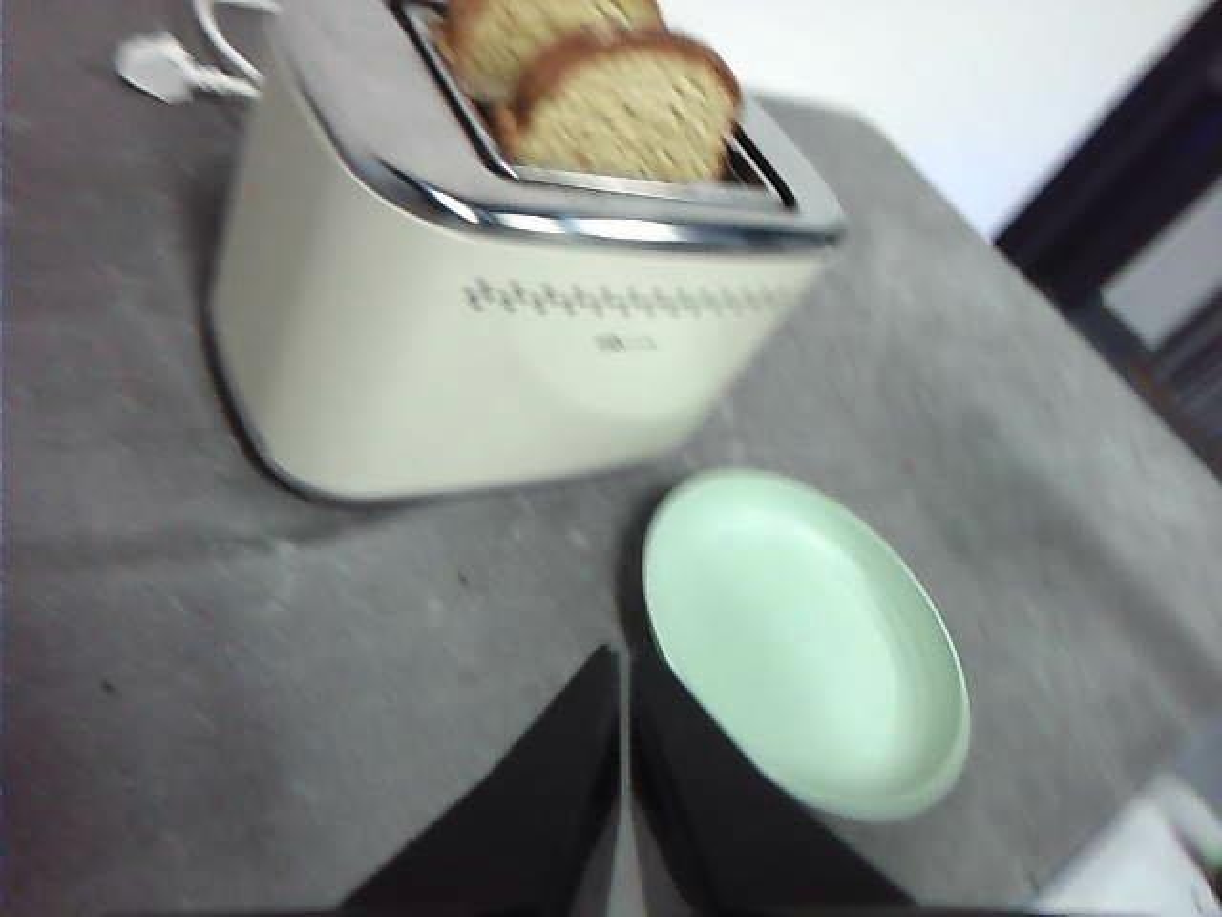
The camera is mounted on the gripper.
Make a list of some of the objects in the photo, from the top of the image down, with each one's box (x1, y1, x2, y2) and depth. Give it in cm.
1. cream toaster: [208, 0, 844, 501], 30.6 cm
2. bread slice: [495, 32, 741, 183], 34.1 cm
3. white power plug: [115, 32, 260, 103], 52.1 cm
4. light green plate: [643, 470, 970, 820], 48.9 cm

